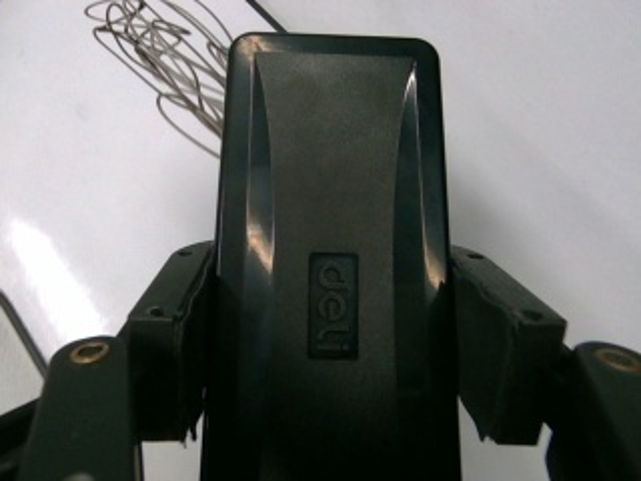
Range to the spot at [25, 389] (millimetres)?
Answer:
From the viewpoint of this photo, the spot at [25, 389] is 153 mm away.
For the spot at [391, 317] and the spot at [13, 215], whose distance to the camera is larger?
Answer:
Out of the spot at [391, 317] and the spot at [13, 215], the one further from the camera is the spot at [13, 215].
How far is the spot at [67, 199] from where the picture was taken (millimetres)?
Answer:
The spot at [67, 199] appears at a camera distance of 171 mm.
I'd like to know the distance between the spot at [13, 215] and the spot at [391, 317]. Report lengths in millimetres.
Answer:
A string stretched from the spot at [13, 215] to the spot at [391, 317] would measure 168 mm.
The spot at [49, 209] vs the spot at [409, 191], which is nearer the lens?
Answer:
Of the spot at [49, 209] and the spot at [409, 191], the lower depth value goes to the spot at [409, 191].
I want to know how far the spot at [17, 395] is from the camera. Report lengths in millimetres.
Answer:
The range from the camera to the spot at [17, 395] is 152 mm.
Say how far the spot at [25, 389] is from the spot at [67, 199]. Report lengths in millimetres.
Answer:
From the spot at [25, 389] to the spot at [67, 199] it is 76 mm.
